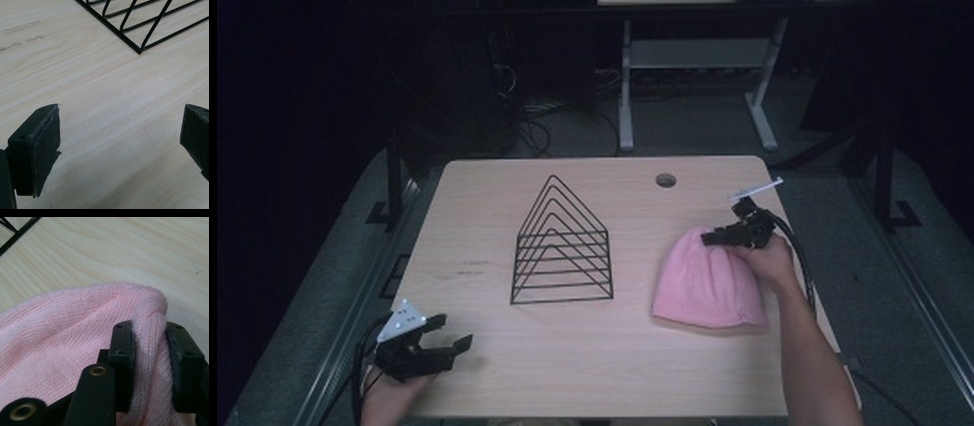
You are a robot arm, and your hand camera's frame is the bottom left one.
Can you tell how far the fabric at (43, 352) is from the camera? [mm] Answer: 129 millimeters.
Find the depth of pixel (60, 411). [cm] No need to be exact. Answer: 7 centimeters.
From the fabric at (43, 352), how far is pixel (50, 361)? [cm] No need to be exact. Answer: 1 centimeter.
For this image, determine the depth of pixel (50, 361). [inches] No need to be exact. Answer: 5 inches.
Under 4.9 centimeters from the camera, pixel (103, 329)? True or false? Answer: False.
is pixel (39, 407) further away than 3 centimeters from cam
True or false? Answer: True.
